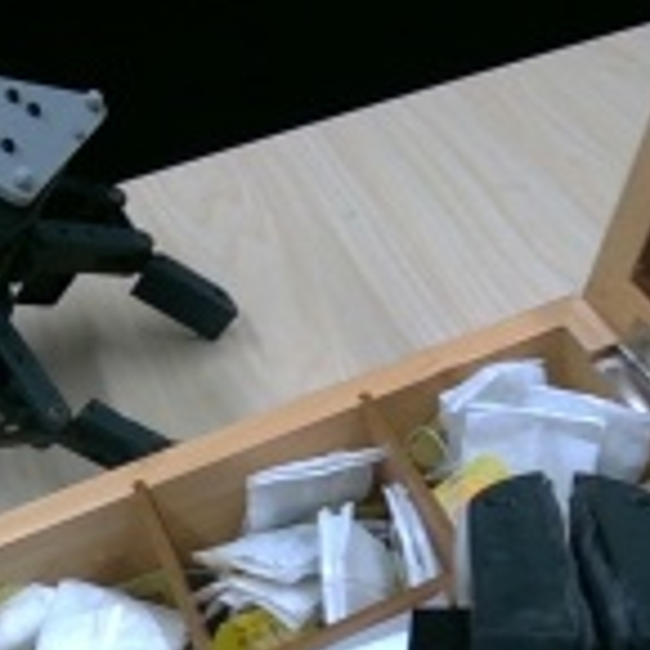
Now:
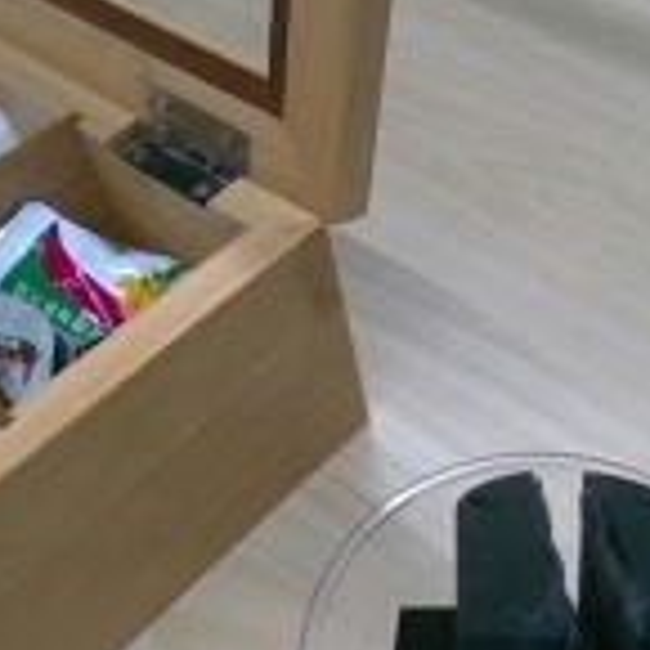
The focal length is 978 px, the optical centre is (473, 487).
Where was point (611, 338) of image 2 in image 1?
out of view
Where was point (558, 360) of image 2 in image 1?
out of view
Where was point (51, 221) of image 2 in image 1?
out of view
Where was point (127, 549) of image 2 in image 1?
out of view
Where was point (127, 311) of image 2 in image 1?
out of view
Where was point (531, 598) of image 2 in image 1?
on the gripper
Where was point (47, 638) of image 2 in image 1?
out of view
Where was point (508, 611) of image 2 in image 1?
on the gripper
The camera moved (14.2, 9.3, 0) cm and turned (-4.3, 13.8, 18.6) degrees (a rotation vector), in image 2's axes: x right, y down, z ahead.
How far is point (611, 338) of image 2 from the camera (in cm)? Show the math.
Same point in image 1: out of view, so can't triangulate
Depth ≈ 29.5 cm
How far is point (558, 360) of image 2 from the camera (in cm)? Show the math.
Same point in image 1: out of view, so can't triangulate
Depth ≈ 29.2 cm
